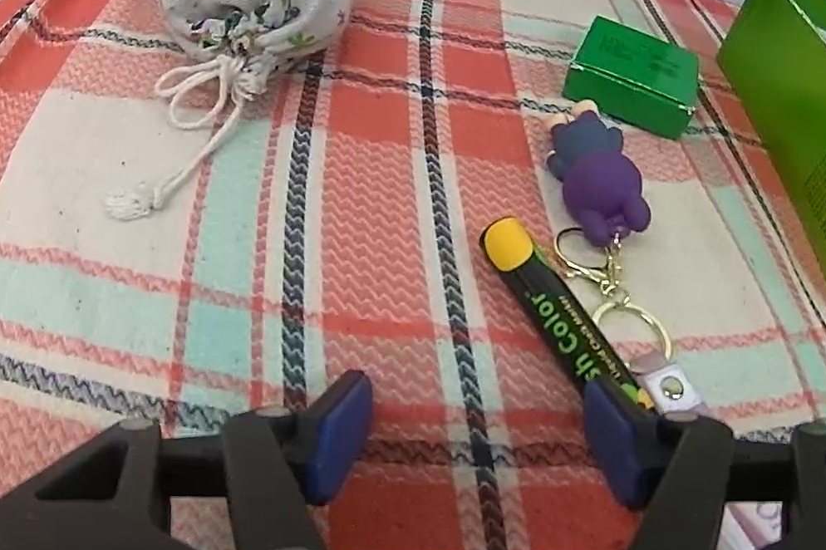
> Tell me how far it is between the small green box at (x=641, y=81) and the purple bear keychain at (x=599, y=182). (in mm) No need to be exact. Spell it out.
seventy-nine millimetres
> 10 millimetres wide hole, the purple bear keychain at (x=599, y=182) pass or not
Yes or no?
no
> What depth does the camera see the purple bear keychain at (x=599, y=182) at? (in mm) No need to be exact. Spell it out.
two hundred fourteen millimetres
